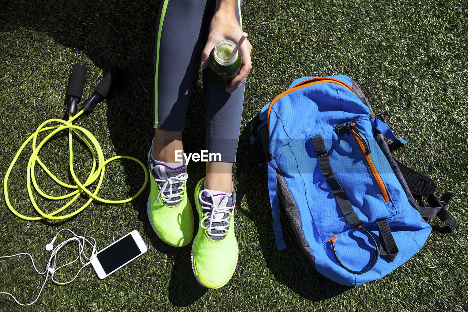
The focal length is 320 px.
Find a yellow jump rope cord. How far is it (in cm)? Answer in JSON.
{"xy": [79, 185], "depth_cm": 71.5}
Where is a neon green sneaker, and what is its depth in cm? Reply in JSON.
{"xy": [214, 238], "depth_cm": 67.4}
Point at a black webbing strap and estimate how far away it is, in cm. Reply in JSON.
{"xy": [334, 182], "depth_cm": 68.1}
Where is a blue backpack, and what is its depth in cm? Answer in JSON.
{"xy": [342, 181], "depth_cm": 68.6}
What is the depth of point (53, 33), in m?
0.77
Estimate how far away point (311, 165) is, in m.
0.70
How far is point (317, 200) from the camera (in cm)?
69.3
